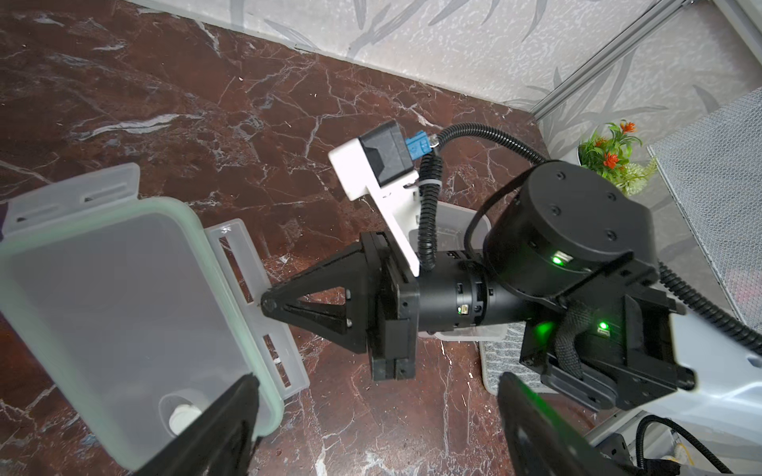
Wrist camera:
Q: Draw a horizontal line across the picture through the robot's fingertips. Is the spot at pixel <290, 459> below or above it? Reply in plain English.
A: The spot at pixel <290, 459> appears below the robot's fingertips in the picture.
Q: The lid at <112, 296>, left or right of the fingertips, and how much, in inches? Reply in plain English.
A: The lateral shift required before the jaws line up with the lid at <112, 296> is 6.2 in left.
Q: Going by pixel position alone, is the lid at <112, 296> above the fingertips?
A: Yes.
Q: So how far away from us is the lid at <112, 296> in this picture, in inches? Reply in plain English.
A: The lid at <112, 296> lies at roughly 6.1 in from the camera.
